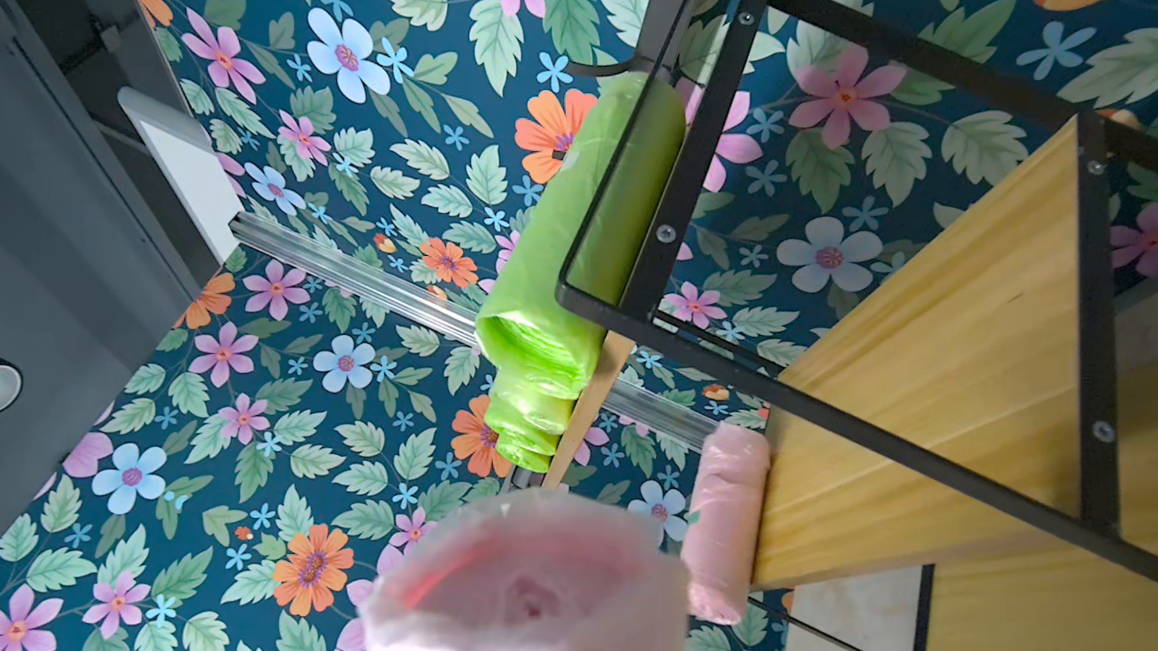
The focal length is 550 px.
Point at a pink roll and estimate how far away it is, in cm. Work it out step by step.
Location: (732, 474)
Edge pixels: (707, 620), (738, 426)
Apparent span = sqrt((738 - 707)**2 + (620 - 426)**2) = 196 px
True span ~ 14.8 cm
Distance = focal length * true span / apparent span = 550 * 14.8 / 196 = 41.5 cm
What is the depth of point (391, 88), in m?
0.565
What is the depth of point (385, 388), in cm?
80.6
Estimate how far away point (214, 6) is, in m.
0.559
